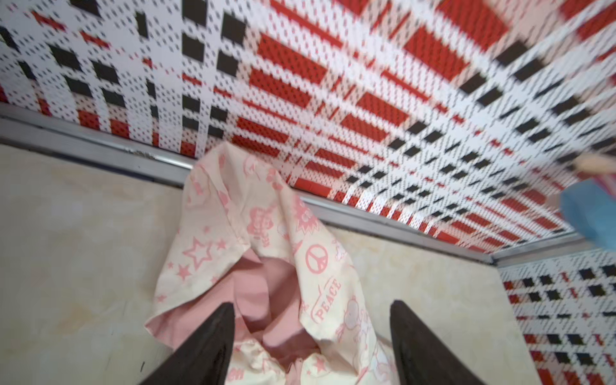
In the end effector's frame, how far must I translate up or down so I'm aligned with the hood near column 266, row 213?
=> You'd move 0.053 metres down.
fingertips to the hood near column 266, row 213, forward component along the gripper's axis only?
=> It's 0.158 metres.
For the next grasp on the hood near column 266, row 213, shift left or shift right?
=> I'm going with left.
